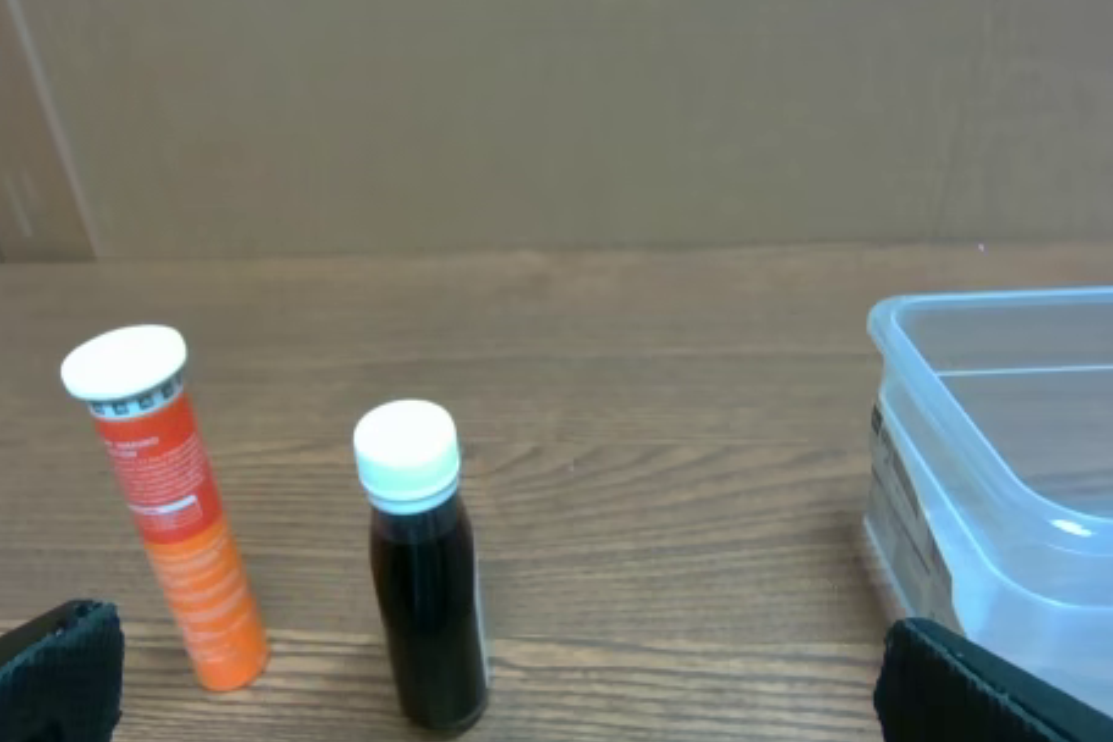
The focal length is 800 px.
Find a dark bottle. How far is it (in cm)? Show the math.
Position in the image: (406, 433)
Edge pixels: (374, 573), (473, 559)
Size in the image = √((473 - 374)² + (573 - 559)²) = 100 px
True size ≈ 2.9 cm
Distance from the camera = focal length × true size / size in the image = 800 × 2.9 / 100 = 23.2 cm
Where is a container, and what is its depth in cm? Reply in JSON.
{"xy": [1111, 543], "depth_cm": 19.6}
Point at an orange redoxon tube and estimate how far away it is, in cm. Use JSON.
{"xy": [123, 367], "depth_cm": 22.3}
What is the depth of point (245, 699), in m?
0.28
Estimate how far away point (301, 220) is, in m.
0.63
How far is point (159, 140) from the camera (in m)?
0.61
